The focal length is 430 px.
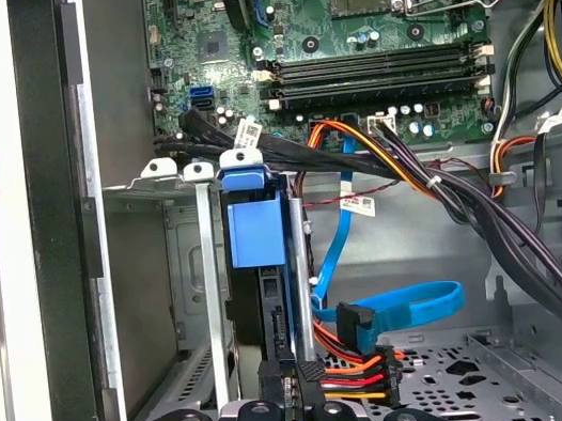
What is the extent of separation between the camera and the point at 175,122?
311 millimetres

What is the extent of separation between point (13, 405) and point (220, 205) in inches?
12.04

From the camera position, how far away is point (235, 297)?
177 millimetres

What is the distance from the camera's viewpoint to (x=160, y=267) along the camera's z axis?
306 mm

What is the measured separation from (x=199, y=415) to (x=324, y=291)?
157 mm

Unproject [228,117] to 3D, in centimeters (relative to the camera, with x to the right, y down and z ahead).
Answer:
(-3.9, -6.8, 30.8)

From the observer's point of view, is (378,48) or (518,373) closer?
(518,373)

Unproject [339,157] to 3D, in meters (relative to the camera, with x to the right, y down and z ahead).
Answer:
(0.035, -0.032, 0.257)

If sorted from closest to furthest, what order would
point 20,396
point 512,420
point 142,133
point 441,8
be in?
point 512,420
point 142,133
point 441,8
point 20,396

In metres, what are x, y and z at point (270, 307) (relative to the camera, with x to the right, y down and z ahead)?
(-0.004, 0.040, 0.177)

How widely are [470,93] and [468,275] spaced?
0.134 metres

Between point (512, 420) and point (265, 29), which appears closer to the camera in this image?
point (512, 420)

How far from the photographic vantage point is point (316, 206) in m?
0.329

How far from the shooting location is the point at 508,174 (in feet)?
0.909

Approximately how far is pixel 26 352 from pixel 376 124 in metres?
0.330

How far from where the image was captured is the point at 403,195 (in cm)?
32.8

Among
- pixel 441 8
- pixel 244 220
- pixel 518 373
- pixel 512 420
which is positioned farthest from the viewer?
pixel 441 8

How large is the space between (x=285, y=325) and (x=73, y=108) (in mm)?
123

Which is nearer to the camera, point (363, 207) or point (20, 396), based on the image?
point (363, 207)

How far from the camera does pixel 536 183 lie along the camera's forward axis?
24.3 centimetres

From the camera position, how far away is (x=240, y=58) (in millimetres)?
312

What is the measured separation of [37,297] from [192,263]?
17.1 centimetres

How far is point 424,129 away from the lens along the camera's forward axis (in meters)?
0.302
